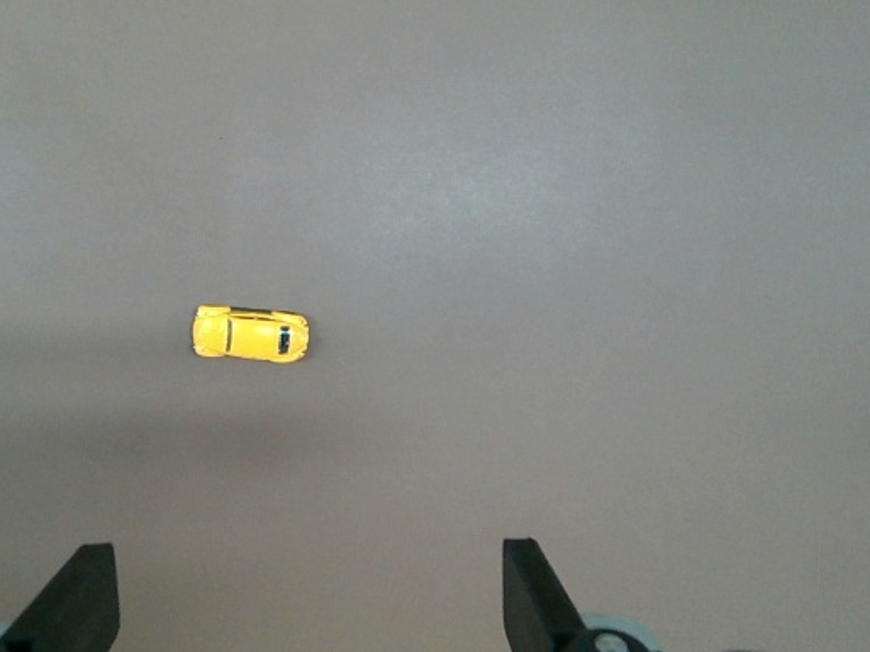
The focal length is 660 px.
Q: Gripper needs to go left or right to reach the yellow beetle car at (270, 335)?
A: Left.
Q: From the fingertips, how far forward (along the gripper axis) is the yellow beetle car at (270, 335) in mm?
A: 425mm.
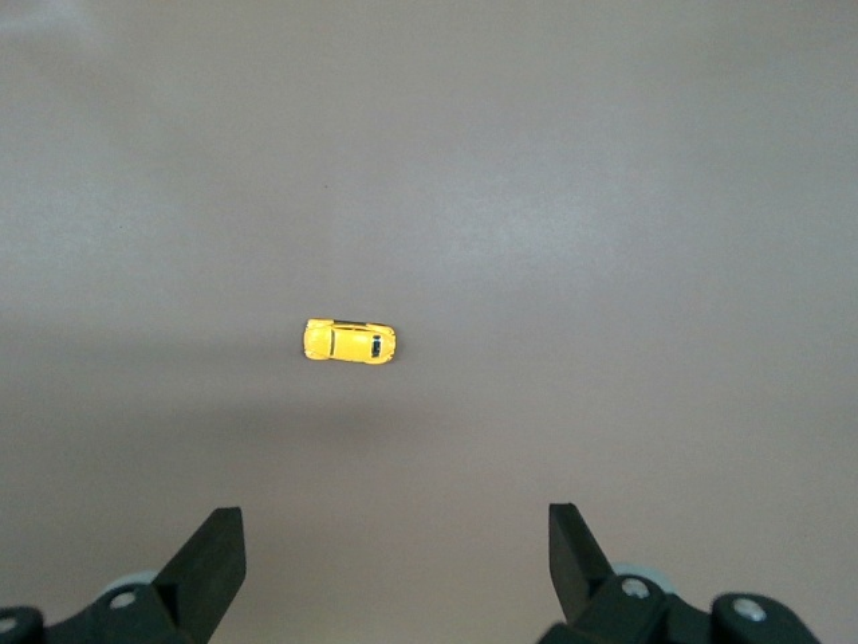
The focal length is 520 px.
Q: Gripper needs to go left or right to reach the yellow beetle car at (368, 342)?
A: Left.
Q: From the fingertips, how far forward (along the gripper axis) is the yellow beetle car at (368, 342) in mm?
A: 424mm.
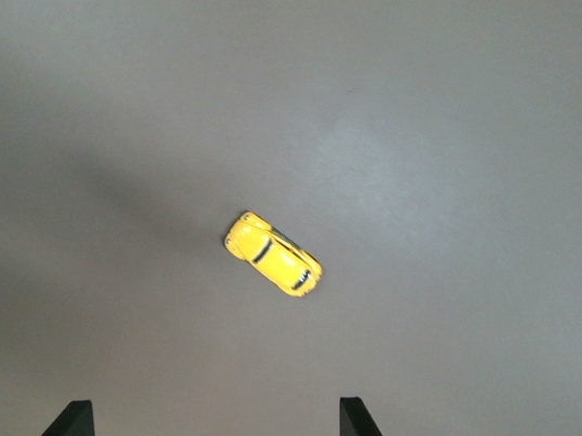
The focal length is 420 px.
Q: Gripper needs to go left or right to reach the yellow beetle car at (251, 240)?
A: Right.
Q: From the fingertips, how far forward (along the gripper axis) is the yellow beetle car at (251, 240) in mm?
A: 251mm.
